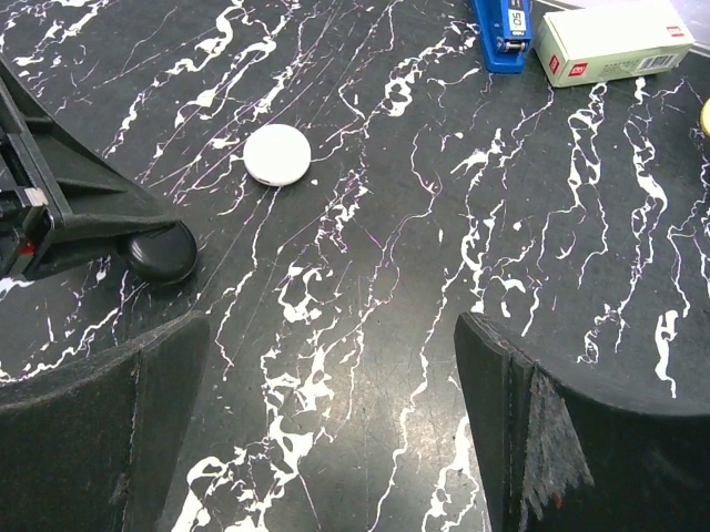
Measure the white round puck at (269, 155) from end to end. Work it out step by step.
Physical size ≈ 4.9 cm
Edges: (243, 155), (310, 155)
Size in the image = 310 - 243 = 67 px
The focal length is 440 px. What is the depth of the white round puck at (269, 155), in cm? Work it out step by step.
Distance from the camera = focal length × physical size / size in the image = 440 × 4.9 / 67 = 32.2 cm
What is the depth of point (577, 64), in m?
0.36
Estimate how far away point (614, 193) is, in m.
0.34
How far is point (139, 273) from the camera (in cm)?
26.1
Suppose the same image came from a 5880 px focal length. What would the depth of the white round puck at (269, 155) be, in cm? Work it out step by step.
Distance from the camera = focal length × physical size / size in the image = 5880 × 4.9 / 67 = 430.0 cm
